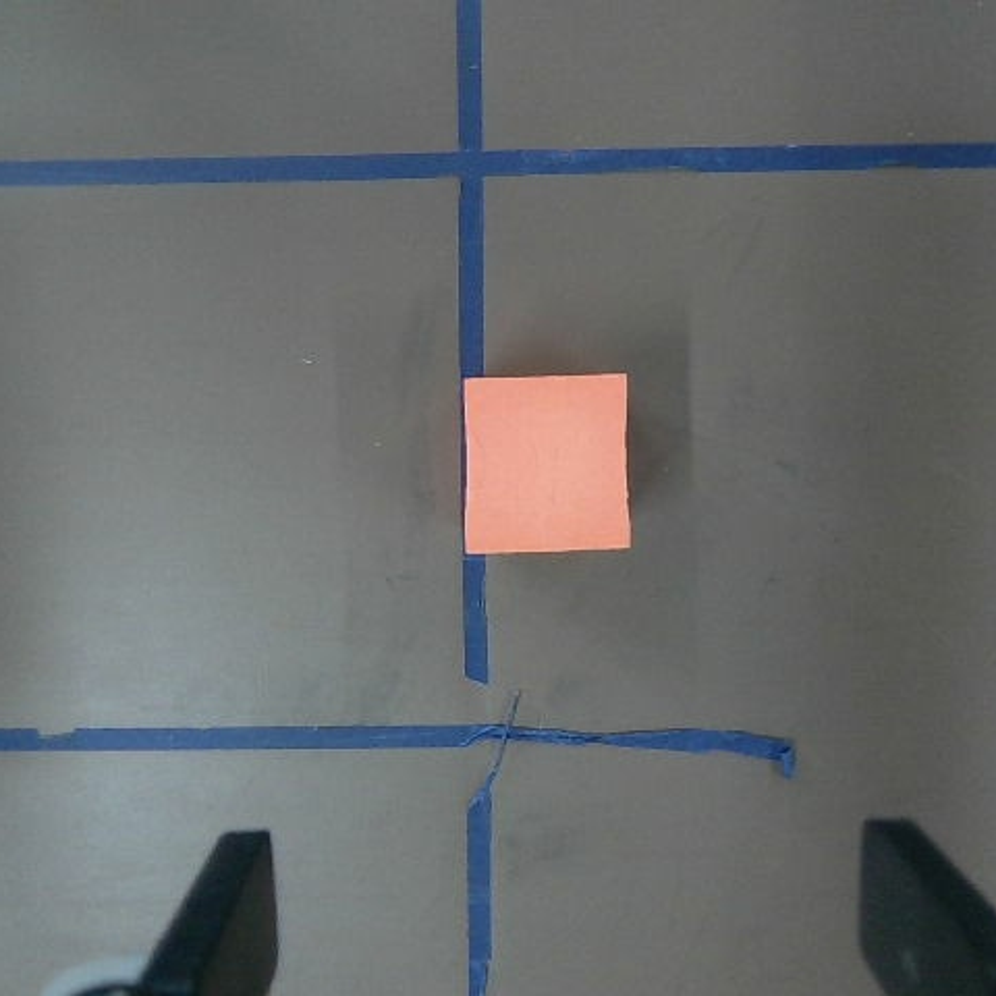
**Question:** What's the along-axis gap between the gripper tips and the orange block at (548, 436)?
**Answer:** approximately 0.191 metres

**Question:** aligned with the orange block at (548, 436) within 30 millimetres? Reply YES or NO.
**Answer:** NO

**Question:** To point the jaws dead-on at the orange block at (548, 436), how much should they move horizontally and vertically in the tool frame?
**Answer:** right by 0.007 metres / up by 0.061 metres

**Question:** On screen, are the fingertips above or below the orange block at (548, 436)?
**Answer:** below

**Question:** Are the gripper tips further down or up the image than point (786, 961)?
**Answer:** up

